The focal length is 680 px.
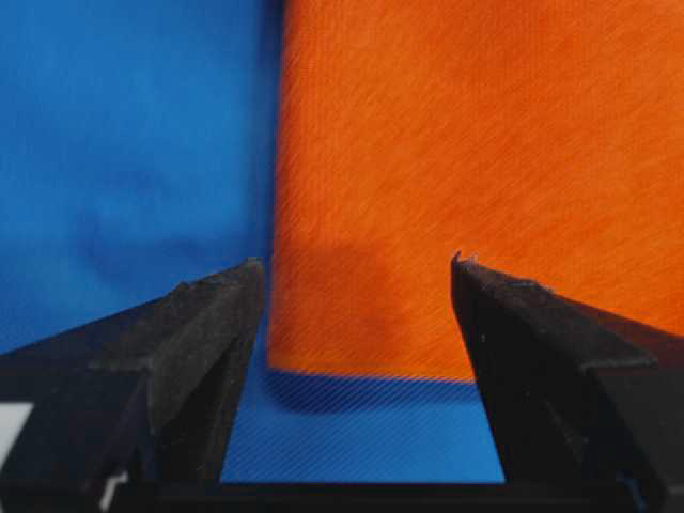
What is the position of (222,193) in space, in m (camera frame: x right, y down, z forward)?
(-0.032, -0.017, 0.203)

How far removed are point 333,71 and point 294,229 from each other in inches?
1.81

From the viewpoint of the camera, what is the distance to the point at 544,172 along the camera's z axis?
20.0 cm

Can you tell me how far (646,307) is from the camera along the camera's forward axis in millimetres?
200

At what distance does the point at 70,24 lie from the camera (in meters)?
0.200

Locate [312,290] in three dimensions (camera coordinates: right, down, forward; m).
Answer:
(-0.005, 0.010, 0.188)

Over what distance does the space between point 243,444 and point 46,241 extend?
0.081 metres

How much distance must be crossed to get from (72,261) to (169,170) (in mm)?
38

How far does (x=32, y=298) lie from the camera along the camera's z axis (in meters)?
0.193

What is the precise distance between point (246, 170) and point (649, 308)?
126 mm

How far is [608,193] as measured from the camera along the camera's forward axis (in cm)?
20.2

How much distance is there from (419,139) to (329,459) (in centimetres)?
9.6

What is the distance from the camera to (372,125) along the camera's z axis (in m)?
0.193

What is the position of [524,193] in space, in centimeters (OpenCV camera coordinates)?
(5.7, -1.7, 19.9)

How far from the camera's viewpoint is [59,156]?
19.7 centimetres

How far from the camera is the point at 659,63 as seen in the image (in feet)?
0.676

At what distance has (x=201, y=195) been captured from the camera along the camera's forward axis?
0.662ft
